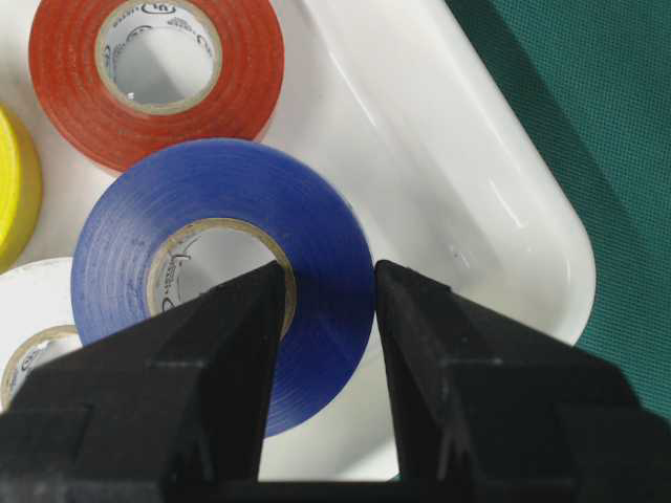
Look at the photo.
[INFO] camera-to-blue roll at pixel column 137, row 232 distance: 14.4 cm
[INFO] camera range to pixel column 139, row 466: 7.9 cm
[INFO] range delta pixel column 473, row 191 minus pixel column 200, row 206: 6.9 cm
[INFO] depth reading for pixel column 395, row 186: 22.8 cm
[INFO] sensor-to-pixel column 620, row 110 distance: 24.3 cm
[INFO] pixel column 473, row 252 camera distance: 22.8 cm
[INFO] pixel column 665, row 267 camera range: 24.2 cm
